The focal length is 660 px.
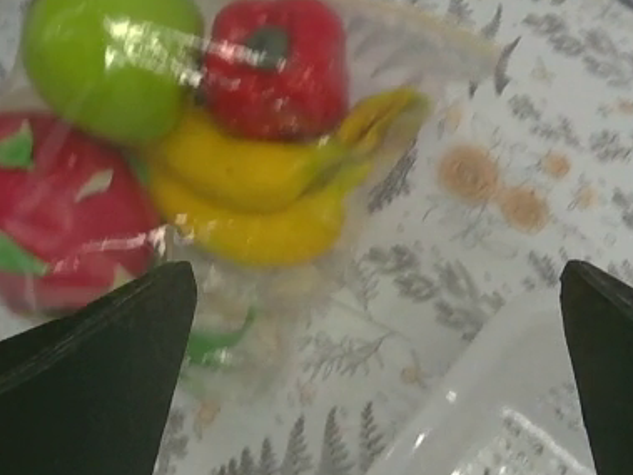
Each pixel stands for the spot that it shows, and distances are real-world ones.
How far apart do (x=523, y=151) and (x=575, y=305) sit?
29.2 centimetres

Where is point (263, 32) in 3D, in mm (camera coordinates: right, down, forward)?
(-25, -97, 308)

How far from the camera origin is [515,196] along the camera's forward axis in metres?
0.399

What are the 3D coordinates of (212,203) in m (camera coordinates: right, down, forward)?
(-0.052, -0.018, 0.341)

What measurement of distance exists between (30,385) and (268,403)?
288 millimetres

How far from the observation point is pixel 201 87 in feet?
0.979

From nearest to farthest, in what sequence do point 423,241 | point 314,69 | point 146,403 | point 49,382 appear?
point 49,382
point 146,403
point 314,69
point 423,241

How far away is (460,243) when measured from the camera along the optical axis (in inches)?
15.38

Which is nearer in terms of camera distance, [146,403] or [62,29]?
[146,403]

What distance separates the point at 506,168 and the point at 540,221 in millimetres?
40

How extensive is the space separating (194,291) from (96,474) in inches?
2.23

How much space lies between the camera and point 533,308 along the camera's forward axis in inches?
10.77

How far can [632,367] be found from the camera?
103mm

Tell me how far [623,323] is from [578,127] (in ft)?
1.114

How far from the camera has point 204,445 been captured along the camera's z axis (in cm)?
35.9

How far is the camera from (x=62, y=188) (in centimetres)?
30.3

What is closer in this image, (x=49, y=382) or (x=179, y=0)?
(x=49, y=382)

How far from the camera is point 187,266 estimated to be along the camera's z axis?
150mm

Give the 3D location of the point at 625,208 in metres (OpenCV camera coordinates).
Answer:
(0.195, -0.018, 0.397)

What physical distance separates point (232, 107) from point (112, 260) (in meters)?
0.088

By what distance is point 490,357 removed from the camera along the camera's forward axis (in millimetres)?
267

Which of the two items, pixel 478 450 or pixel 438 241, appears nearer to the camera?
pixel 478 450

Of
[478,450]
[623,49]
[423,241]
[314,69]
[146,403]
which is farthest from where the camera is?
[623,49]
